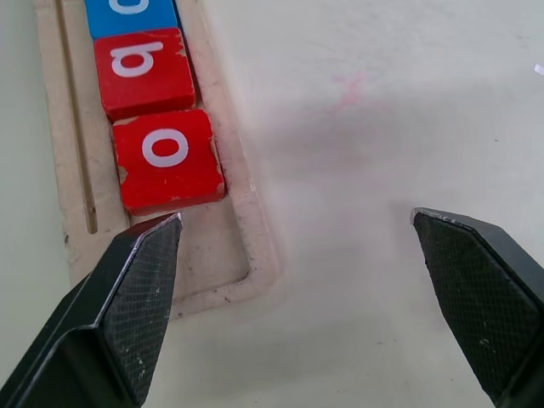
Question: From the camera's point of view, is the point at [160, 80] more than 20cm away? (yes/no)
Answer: No.

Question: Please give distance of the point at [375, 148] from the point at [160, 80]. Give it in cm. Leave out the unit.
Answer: 8.1

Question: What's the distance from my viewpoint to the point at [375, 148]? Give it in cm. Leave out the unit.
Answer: 12.7

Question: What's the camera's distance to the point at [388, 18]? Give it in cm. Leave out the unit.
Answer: 15.0

